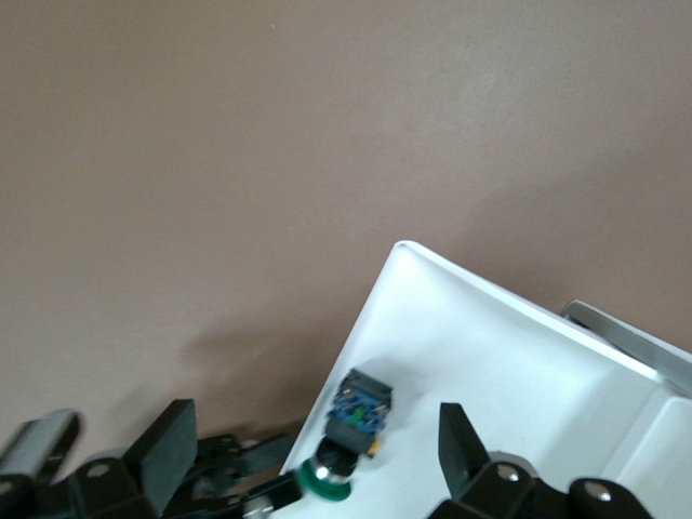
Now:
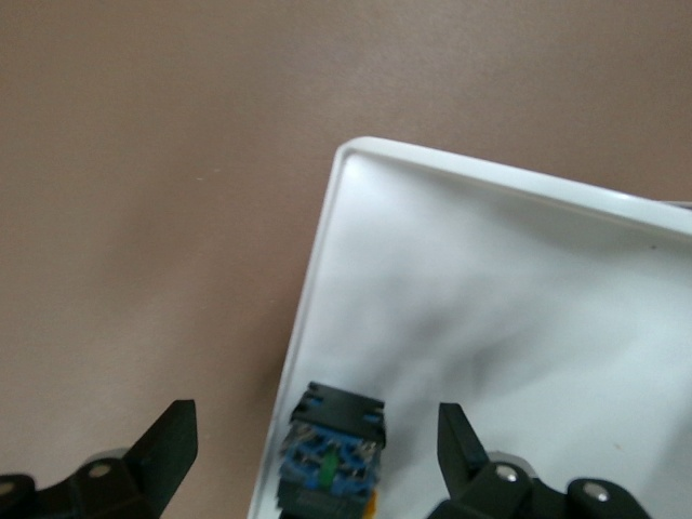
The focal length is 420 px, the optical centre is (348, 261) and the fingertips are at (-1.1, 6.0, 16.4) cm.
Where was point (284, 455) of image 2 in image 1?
[334, 403]
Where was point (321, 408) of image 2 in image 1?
[359, 382]
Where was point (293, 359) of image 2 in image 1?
[345, 354]
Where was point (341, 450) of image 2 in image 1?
[366, 406]
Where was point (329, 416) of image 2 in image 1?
[364, 387]
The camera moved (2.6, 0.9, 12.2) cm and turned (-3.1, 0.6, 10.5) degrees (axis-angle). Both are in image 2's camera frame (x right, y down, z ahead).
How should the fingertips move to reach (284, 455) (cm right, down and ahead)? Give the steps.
In image 1: (334, 403)
Lens distortion: small
With the camera's turn undone = (334, 403) rotated by (3.1, -0.6, -10.5) degrees = (354, 379)
Parallax in y = 379 - 455 = -76 px
Pixels from centre = 379 - 261 = 118 px
Depth = (focal length · move down - pixels from centre · move ahead) / parallax = (420 · 0.9 - 118 · 12.2) / (-76) = (378 - 1439.6) / (-76) = -1061.6 / (-76) = 14.0 cm
Right of the camera = (x - centre x) · depth / focal length = (284 - 348) · 14.0 / 420 = -2.1 cm
Down from the camera = (y - centre y) · depth / focal length = (455 - 261) · 14.0 / 420 = 6.5 cm
Offset = (right, down, depth) - fingertips = (-2.1, 6.5, 14.0) - (-1.1, 6.0, 16.4) = (-1.0, 0.5, -2.4) cm
Would closing now pinch that exact spot? maybe
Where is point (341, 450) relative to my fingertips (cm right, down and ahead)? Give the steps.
In image 1: (366, 406)
Lens distortion: small
With the camera's turn undone = (366, 406) rotated by (3.1, -0.6, -10.5) degrees = (385, 376)
Parallax in y = 376 - 450 = -74 px
Pixels from centre = 376 - 261 = 115 px
Depth = (focal length · move down - pixels from centre · move ahead) / parallax = (420 · 0.9 - 115 · 12.2) / (-74) = (378 - 1403) / (-74) = -1025 / (-74) = 13.9 cm
Right of the camera = (x - centre x) · depth / focal length = (341 - 348) · 13.9 / 420 = -0.2 cm
Down from the camera = (y - centre y) · depth / focal length = (450 - 261) · 13.9 / 420 = 6.3 cm
Offset = (right, down, depth) - fingertips = (-0.2, 6.3, 13.9) - (-1.1, 6.0, 16.4) = (0.9, 0.3, -2.5) cm
Would closing now pinch that exact spot? maybe
